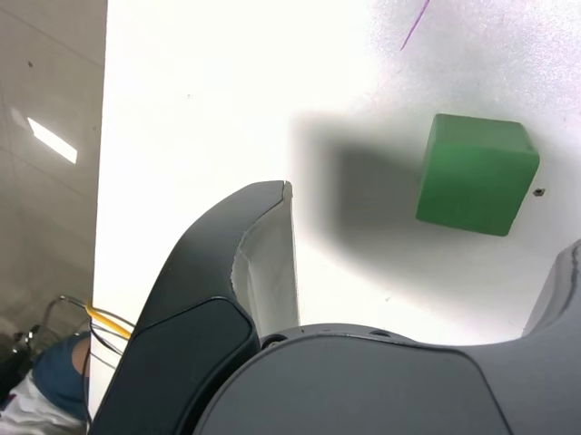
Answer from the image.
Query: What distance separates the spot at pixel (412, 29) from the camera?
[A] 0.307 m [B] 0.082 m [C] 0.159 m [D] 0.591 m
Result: C
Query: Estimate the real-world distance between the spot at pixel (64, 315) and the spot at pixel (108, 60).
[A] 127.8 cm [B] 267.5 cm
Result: B
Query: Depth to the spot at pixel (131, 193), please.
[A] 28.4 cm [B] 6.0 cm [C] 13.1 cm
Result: A
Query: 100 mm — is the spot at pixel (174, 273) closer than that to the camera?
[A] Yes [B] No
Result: A
